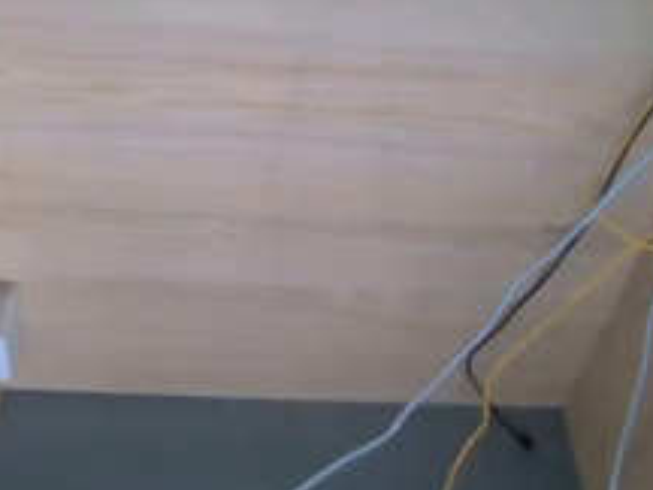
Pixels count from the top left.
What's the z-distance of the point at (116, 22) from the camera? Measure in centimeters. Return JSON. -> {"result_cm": 92.4}
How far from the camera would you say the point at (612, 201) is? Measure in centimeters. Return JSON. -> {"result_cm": 112.4}
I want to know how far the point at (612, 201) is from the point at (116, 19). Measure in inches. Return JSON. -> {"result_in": 21.9}
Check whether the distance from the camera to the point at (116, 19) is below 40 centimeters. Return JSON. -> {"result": false}
